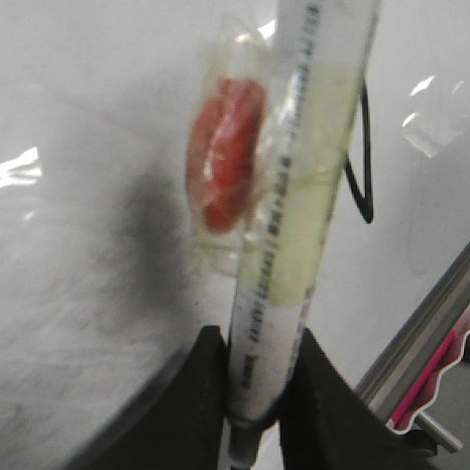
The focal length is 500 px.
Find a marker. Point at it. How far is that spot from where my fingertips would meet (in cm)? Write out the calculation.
Where the fingertips would meet: pixel (255, 363), depth ≈ 11.6 cm
Marker: pixel (324, 35), depth ≈ 6.8 cm
Forward = object depth − fingertip depth = 6.8 − 11.6 = -4.8 cm
Right of the fingertips ≈ 1.0 cm
Down from the fingertips ≈ -5.8 cm
Straight-line distance = √(forward² + right² + down²) = √((-4.8)² + 1.0² + (-5.8)²) = 7.6 cm
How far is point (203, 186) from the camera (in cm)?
9.0
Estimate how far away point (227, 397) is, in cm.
9.6
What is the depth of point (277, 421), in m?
0.106
